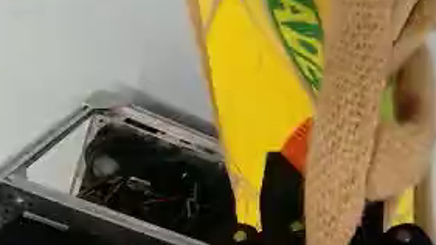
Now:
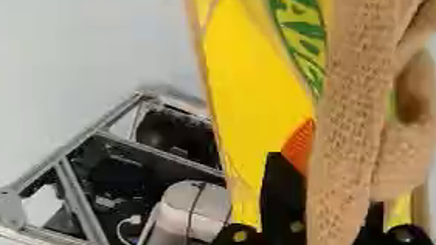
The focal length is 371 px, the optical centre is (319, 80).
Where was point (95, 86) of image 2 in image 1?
[43, 83]
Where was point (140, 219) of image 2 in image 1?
out of view
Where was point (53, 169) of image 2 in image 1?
out of view
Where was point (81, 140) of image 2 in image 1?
out of view
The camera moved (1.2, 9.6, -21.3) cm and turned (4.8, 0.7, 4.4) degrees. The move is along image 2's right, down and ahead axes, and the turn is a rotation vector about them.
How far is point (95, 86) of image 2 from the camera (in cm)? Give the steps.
Same point in image 1: (43, 83)
Lens distortion: small
Corrected for the turn = (43, 83) rotated by (-4.8, -0.7, -4.4) degrees = (36, 136)
Shift in x = 36 - 95 = -59 px
Pixels from centre = 36 - 319 = -283 px
Depth = (focal length * move right - pixels from centre * move ahead) / shift = (371 * 1.2 - (-283) * (-21.3)) / (-59) = (445.2 - 6027.9) / (-59) = -5582.7 / (-59) = 94.6 cm
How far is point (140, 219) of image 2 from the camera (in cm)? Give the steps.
Same point in image 1: out of view, so can't triangulate
Depth ≈ 63.4 cm
